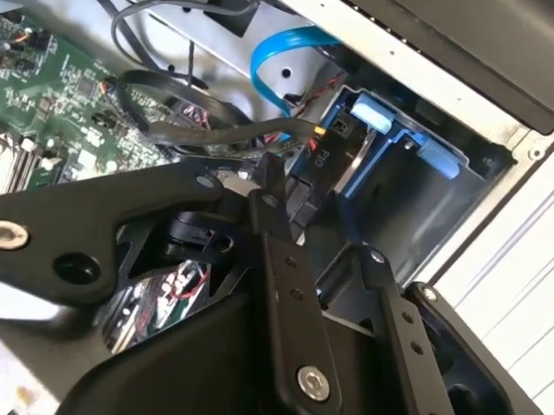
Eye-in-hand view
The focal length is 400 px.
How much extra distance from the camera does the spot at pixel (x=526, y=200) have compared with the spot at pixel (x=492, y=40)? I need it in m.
~0.176 m.
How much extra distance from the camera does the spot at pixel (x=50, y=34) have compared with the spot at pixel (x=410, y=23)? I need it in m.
~0.172 m.
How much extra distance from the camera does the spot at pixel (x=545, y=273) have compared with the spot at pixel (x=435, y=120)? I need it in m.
~0.168 m.
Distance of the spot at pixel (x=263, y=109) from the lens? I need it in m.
~0.298 m.
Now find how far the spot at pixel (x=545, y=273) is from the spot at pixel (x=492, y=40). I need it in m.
~0.267 m.
